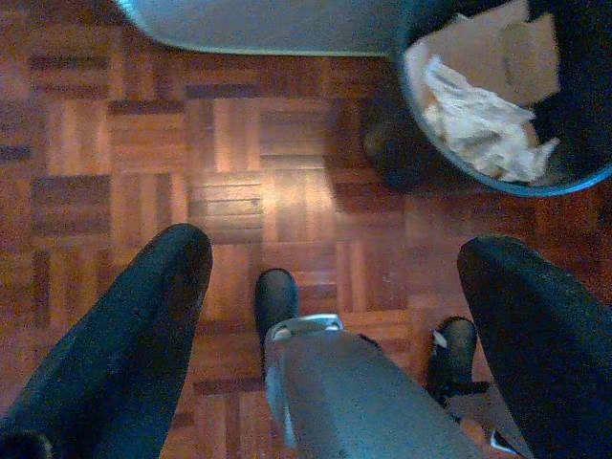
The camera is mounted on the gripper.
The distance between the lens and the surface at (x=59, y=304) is 61.0 centimetres.
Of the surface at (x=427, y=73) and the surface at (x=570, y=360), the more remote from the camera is the surface at (x=427, y=73).
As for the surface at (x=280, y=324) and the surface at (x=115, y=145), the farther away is the surface at (x=115, y=145).
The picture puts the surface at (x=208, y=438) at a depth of 62.2 centimetres.
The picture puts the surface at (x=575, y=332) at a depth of 6.3 centimetres.
